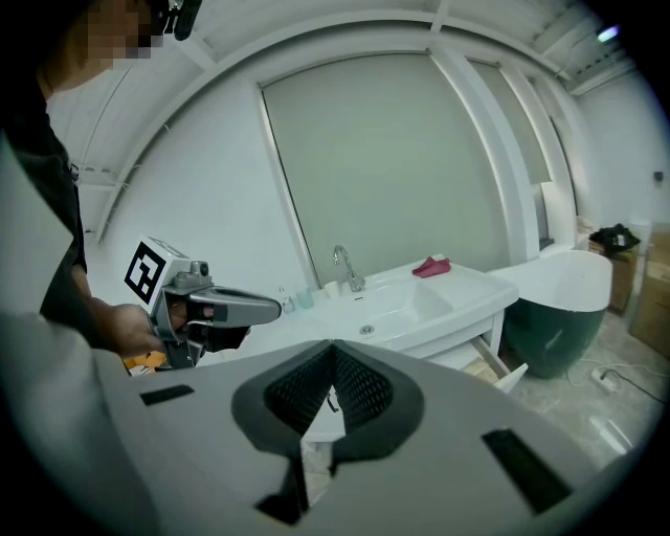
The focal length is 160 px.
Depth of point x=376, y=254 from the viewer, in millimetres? ~1005 mm
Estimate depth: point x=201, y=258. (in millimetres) ~952 mm
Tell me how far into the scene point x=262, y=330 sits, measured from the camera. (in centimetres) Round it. ~69 cm
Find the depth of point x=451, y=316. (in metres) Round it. ~0.36 m
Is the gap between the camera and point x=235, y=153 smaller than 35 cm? No
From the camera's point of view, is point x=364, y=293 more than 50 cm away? Yes
